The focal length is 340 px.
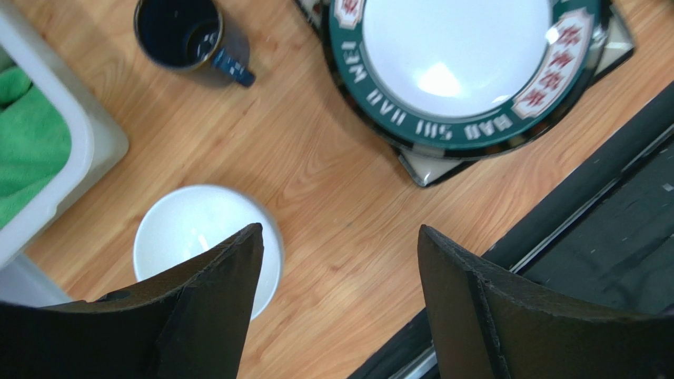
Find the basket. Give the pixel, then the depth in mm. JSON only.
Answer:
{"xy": [83, 143], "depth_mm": 220}

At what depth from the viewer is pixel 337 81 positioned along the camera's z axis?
27.1 centimetres

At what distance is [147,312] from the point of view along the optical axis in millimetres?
61

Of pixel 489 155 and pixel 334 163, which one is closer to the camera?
pixel 489 155

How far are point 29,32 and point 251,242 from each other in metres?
0.33

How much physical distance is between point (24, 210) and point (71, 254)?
0.14 metres

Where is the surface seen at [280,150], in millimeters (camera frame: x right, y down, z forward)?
(-57, -40, 319)

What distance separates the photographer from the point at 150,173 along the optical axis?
328mm

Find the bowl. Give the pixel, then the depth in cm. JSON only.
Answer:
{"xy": [201, 237], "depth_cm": 31.4}

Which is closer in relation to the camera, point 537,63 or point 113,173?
point 537,63

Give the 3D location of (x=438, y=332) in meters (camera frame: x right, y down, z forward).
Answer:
(0.033, 0.048, 0.117)

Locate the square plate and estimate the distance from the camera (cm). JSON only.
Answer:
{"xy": [431, 166], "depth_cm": 29.4}

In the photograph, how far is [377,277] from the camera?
12.84 inches

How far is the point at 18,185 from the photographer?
26.9 centimetres

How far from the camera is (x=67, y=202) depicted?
29.6cm

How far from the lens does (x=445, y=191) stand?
0.32m

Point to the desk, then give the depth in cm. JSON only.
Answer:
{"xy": [340, 205], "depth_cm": 32.1}

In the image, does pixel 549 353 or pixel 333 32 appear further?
pixel 333 32

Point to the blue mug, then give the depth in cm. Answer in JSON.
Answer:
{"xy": [186, 31], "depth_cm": 28.6}

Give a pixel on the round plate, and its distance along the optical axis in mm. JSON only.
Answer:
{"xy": [459, 55], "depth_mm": 277}

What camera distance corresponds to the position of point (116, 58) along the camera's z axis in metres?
0.32

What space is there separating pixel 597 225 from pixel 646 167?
6.6 cm

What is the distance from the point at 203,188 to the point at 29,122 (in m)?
0.16
